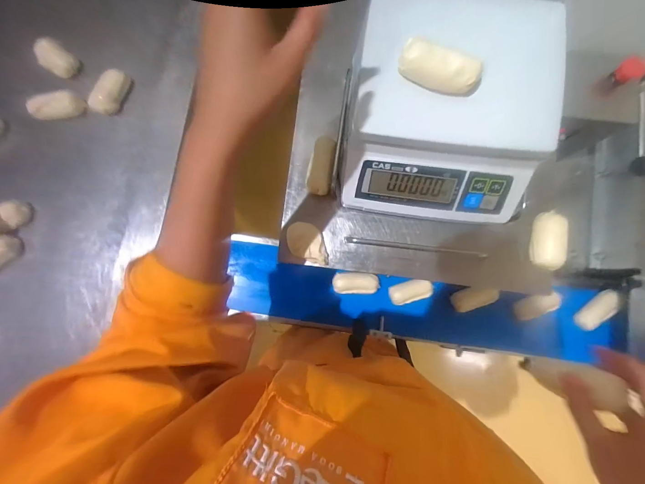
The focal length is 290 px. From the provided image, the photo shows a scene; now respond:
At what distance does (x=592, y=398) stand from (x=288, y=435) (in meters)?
0.289

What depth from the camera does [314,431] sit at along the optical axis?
0.604 feet

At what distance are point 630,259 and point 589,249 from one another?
0.075 meters

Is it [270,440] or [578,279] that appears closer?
[270,440]

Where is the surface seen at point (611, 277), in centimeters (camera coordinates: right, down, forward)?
(61.1, 7.5, 60.9)

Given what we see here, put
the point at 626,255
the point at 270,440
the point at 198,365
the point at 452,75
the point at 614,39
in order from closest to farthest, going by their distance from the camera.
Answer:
the point at 270,440
the point at 198,365
the point at 452,75
the point at 626,255
the point at 614,39

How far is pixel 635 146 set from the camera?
0.592 meters

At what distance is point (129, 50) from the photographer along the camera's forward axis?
54.8 cm

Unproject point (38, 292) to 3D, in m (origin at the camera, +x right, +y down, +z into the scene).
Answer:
(-0.612, 0.109, 0.621)

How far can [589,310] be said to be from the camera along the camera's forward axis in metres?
0.614

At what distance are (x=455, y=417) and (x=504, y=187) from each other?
0.294m

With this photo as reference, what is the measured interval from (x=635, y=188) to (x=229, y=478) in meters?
0.844

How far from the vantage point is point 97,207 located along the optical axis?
1.790ft

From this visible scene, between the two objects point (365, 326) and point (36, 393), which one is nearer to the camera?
point (36, 393)

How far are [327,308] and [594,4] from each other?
1111mm

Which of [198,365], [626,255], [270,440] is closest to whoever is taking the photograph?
[270,440]

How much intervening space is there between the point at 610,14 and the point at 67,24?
1.270 m

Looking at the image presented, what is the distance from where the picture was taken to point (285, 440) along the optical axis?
0.177 metres

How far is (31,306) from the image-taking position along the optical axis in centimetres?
62.9

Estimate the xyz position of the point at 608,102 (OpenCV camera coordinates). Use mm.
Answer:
(522, -254, 527)

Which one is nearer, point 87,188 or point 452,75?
point 452,75

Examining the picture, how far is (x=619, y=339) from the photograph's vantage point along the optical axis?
58.6cm

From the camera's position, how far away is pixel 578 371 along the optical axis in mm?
280
